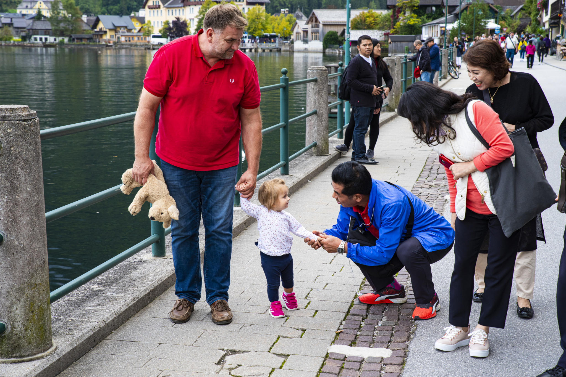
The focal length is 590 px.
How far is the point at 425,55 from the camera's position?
54.9 feet

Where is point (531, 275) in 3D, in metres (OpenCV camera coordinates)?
(1.51, 0.53, 3.59)

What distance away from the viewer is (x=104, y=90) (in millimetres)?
35188

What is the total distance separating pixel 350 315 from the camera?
3.66 meters

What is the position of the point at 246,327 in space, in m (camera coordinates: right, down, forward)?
(-0.22, 0.82, 3.47)

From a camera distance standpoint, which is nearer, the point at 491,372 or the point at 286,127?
the point at 491,372

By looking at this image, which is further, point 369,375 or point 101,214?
point 101,214

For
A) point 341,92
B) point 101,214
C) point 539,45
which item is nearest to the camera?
point 341,92

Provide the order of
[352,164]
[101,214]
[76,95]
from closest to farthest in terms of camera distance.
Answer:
[352,164] → [101,214] → [76,95]

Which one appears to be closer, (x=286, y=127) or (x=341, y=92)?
(x=286, y=127)

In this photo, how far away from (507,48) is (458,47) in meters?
3.32

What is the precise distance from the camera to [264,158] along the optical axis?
614 inches

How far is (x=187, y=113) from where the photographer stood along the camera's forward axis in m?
3.19

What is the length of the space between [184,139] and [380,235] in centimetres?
125

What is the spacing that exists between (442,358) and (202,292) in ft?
5.45

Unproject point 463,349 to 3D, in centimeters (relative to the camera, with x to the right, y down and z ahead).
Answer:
(98, 87, 319)

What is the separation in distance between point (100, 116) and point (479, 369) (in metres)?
23.5

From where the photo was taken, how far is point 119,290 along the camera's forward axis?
3742 millimetres

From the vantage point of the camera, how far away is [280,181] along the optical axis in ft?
11.3

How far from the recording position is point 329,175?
26.2 feet

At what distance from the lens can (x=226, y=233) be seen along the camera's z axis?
3541mm

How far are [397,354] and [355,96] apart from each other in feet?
18.4

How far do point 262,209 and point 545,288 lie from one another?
2.04 m
